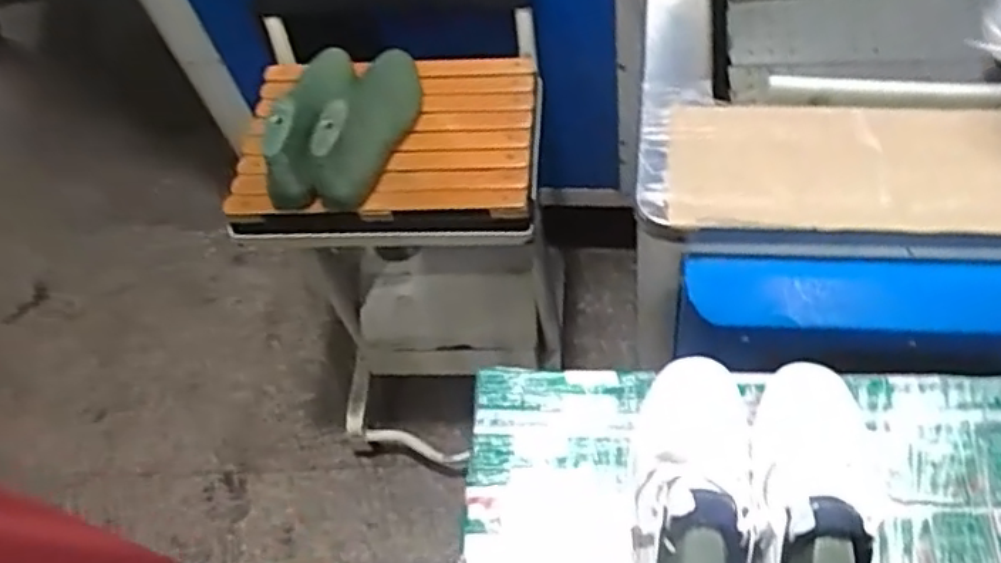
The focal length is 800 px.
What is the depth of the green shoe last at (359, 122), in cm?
103.8
